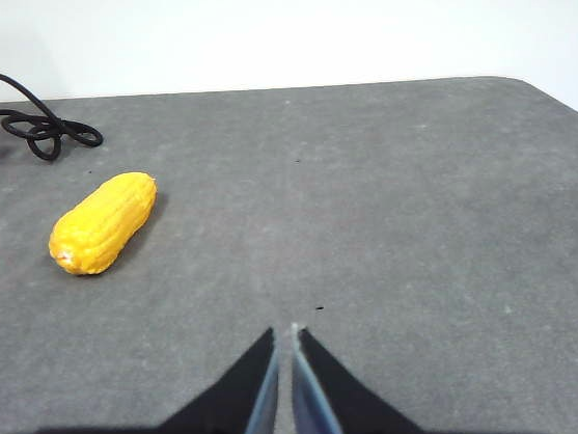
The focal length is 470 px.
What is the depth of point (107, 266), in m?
0.352
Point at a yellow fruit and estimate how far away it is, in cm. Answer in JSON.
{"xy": [89, 236], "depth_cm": 33.4}
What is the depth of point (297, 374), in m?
0.110
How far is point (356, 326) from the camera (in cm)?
30.1
